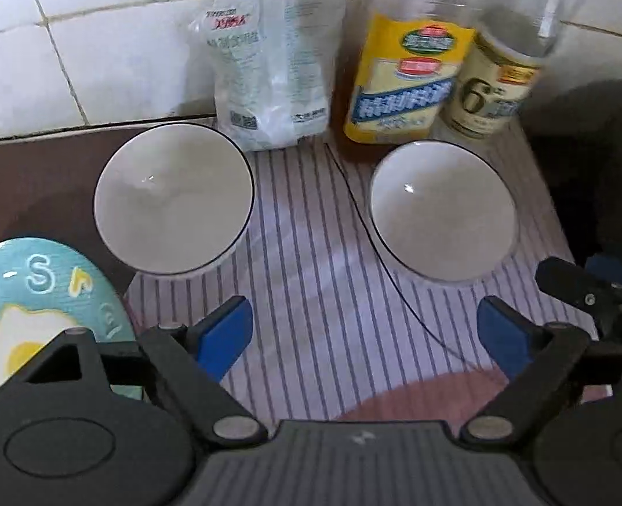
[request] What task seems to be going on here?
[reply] The gripper seems to be getting ready to handle something on the counter, though the exact task isn't clear.
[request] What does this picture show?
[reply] A two-jawed gripper with blue pads is over a striped cloth with two white bowls on it or at its edge, with a white bag, a bottle and a can against a tiled wall and a round blue item with an egg design at the left.
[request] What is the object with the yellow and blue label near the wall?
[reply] It is a bottle, possibly of cooking oil or sauce.
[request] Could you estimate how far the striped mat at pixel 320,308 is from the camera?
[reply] About 327 millimeters.
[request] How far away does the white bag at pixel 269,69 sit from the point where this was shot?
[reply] That's 292 millimeters.
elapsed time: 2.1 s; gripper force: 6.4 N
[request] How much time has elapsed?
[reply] 2.1 s
